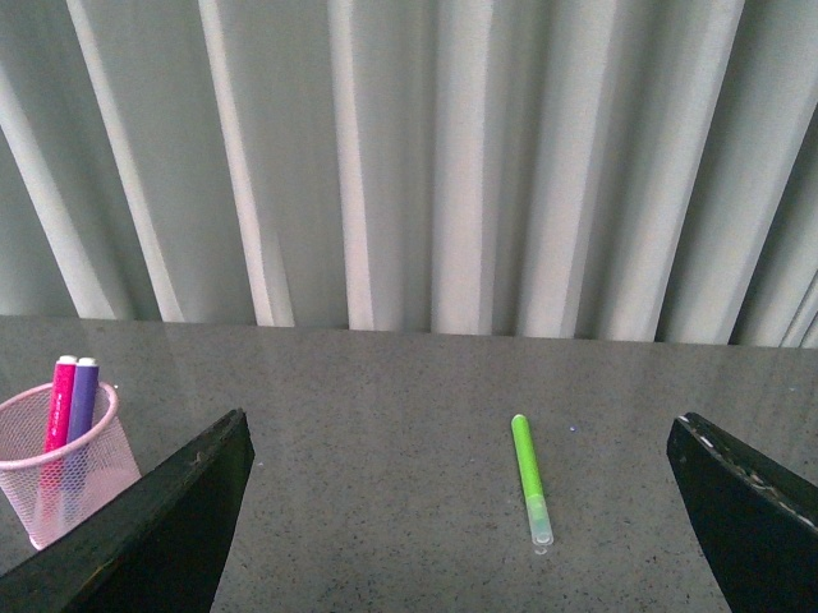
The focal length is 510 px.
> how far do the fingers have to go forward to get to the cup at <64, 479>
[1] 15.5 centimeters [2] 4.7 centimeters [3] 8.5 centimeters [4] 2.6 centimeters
1
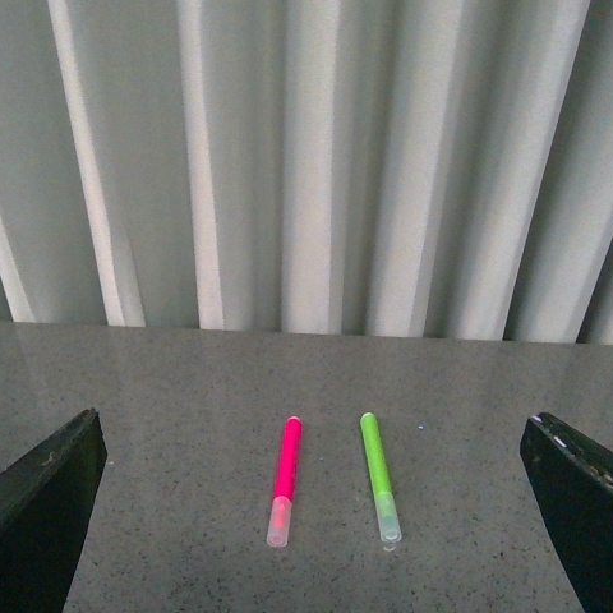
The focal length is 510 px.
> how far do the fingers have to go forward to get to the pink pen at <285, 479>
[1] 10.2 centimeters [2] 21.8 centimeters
2
